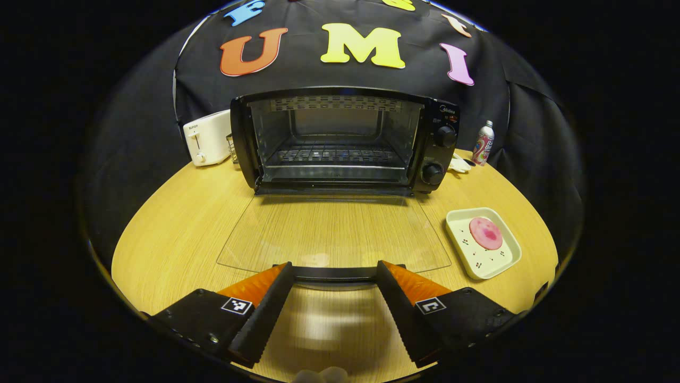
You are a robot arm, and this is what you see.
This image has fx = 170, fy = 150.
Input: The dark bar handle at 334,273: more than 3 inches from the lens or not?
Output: Yes
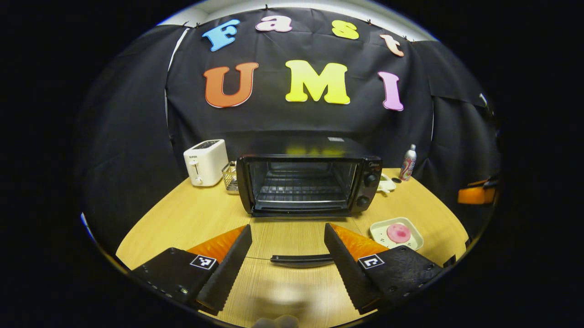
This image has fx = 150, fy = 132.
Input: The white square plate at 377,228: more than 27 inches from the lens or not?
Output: No
